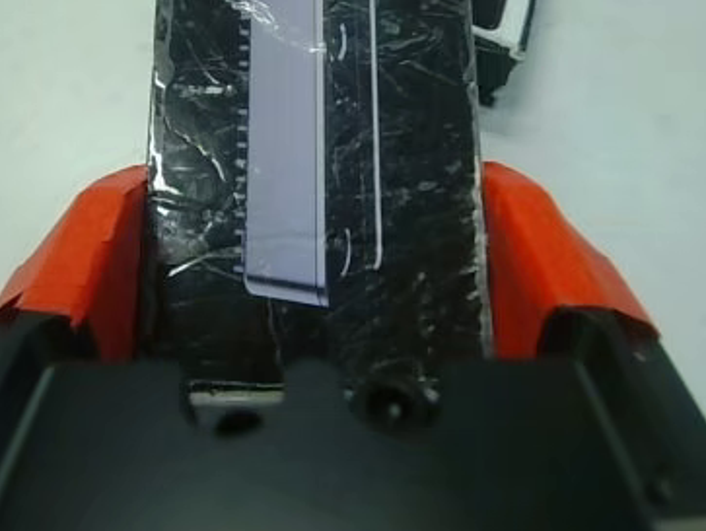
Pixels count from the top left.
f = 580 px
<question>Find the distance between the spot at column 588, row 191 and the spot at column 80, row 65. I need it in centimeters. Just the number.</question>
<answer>14.9</answer>
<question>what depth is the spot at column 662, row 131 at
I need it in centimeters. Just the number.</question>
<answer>19.7</answer>
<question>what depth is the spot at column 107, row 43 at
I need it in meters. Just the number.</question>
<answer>0.161</answer>
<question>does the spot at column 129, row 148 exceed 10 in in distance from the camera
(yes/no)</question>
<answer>No</answer>
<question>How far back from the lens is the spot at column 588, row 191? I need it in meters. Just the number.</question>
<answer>0.176</answer>
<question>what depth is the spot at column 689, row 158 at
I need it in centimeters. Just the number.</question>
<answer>19.3</answer>
